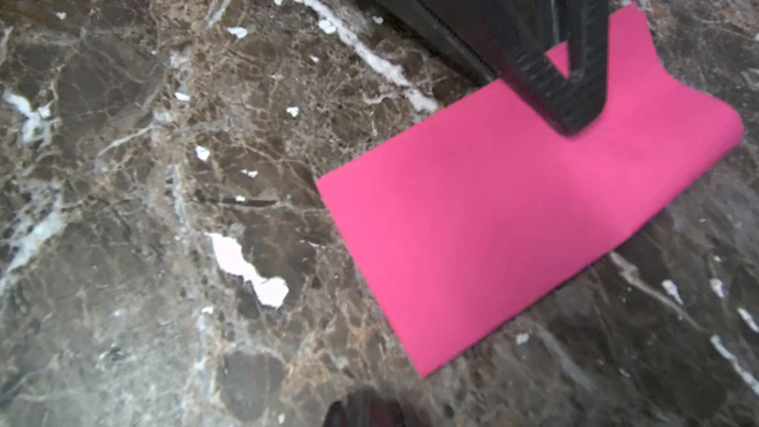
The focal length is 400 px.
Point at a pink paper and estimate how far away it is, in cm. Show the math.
Position in the image: (474, 211)
Edge pixels: (367, 280), (695, 91)
Apparent size = √((695 − 367)² + (280 − 91)²) = 379 px
Real size ≈ 11.9 cm
Depth = focal length × real size ÷ apparent size = 400 × 11.9 ÷ 379 = 12.6 cm
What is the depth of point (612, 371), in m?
0.106
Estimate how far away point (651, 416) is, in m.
0.101
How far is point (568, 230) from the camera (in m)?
0.116
